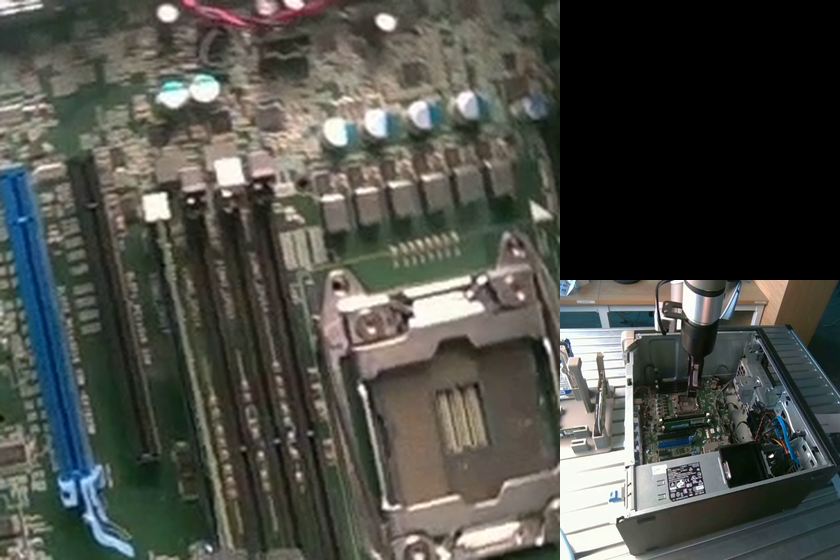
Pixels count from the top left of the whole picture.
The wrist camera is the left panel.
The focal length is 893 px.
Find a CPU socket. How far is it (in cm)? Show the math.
Location: (461, 423)
Edges: (428, 284), (491, 557)
Apparent span = √((491 - 428)² + (557 - 284)²) = 280 px
Physical span ≈ 8.5 cm
Depth = focal length × physical span / apparent span = 893 × 8.5 / 280 = 27.1 cm
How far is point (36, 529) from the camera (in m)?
0.26
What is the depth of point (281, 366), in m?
0.27
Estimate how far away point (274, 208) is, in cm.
27.0
